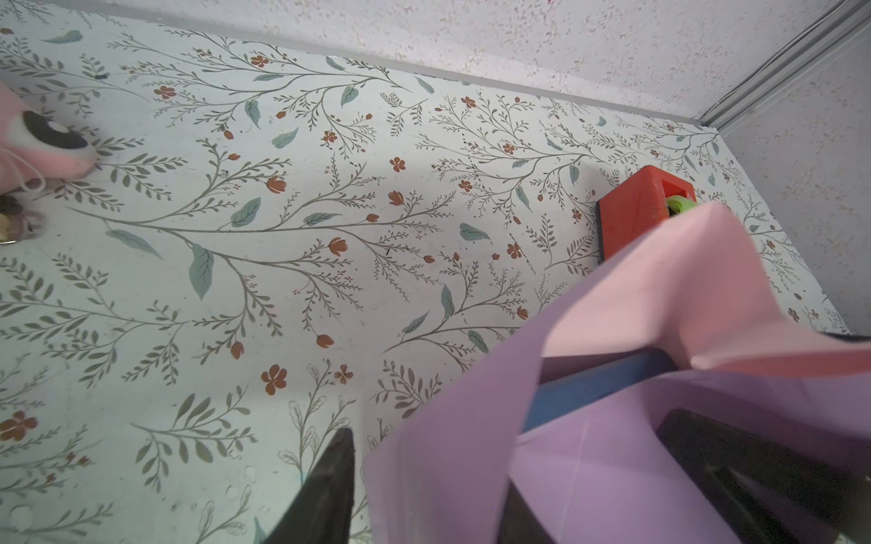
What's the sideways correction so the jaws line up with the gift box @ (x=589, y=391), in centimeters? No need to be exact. Right by 7 cm
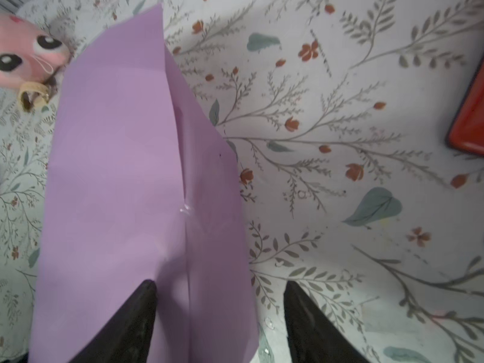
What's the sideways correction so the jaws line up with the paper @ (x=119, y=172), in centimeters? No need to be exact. Left by 5 cm
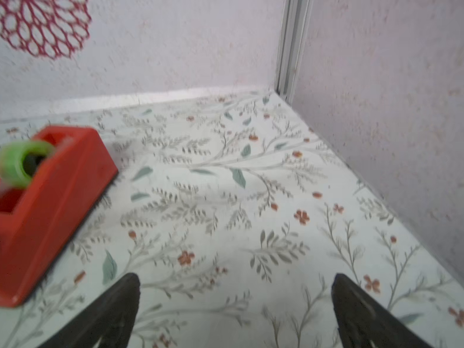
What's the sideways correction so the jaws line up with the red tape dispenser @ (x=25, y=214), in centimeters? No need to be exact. Left by 17 cm
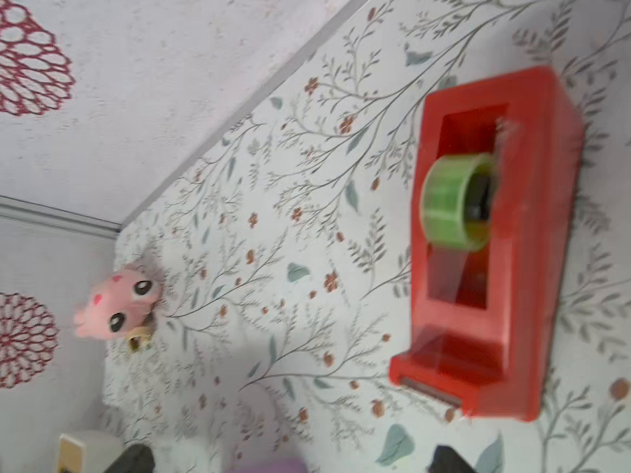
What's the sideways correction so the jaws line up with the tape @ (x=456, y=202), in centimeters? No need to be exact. Right by 7 cm
